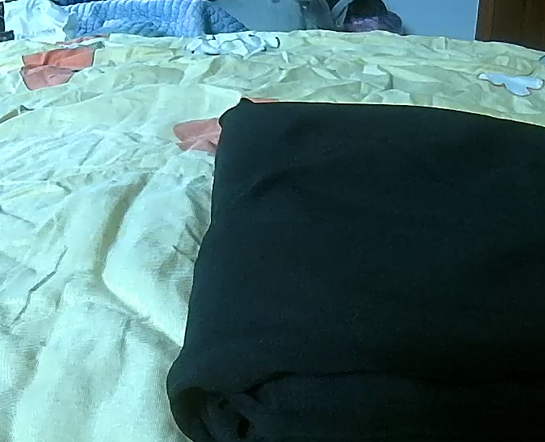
> Is point (400, 2) further away from the camera than point (274, 276)?
yes
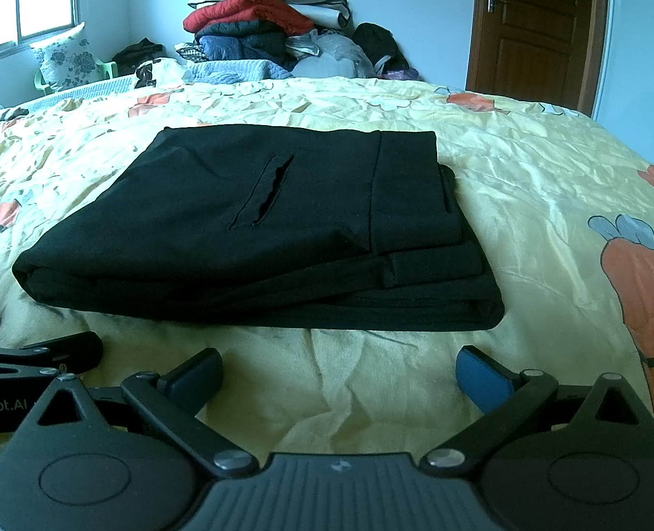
> Is point (99, 20) further away from the camera than point (152, 273)?
yes
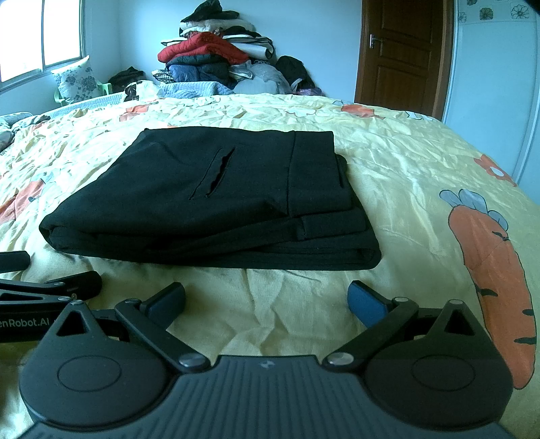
> Is point (427, 47) further away from the camera than point (267, 285)?
yes
